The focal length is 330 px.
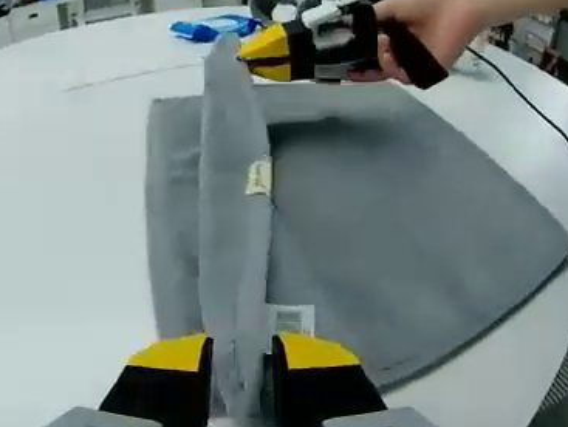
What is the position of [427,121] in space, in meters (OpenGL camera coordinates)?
(0.188, 0.114, -0.381)

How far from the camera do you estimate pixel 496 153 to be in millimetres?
349

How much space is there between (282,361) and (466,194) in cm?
25.7

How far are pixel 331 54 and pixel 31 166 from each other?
0.301 m

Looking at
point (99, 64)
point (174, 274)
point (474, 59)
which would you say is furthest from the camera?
point (474, 59)

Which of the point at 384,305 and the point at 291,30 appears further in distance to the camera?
the point at 291,30

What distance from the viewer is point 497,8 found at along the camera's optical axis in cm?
18.7

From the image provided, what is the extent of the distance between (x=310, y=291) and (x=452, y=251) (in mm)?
116

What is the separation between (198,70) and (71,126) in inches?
8.34

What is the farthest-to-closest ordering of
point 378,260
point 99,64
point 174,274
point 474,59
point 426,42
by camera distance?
point 474,59 > point 99,64 > point 426,42 > point 378,260 > point 174,274

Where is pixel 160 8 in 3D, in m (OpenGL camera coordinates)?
(-0.994, 1.679, -2.166)

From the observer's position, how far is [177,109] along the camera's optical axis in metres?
0.334

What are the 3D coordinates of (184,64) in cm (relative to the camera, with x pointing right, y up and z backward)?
(-15.2, 23.2, -45.5)

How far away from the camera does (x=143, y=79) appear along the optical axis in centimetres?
40.0

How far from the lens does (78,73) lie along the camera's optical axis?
1.373 feet

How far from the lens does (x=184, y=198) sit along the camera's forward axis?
0.755 feet

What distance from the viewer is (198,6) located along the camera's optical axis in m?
2.315

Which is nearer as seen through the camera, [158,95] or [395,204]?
[395,204]

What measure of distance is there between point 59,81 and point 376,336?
53.9 cm

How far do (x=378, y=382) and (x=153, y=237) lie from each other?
0.527ft

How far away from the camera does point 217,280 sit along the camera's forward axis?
7.16 inches

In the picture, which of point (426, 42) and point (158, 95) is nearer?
point (426, 42)

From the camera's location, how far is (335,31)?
25.1 centimetres
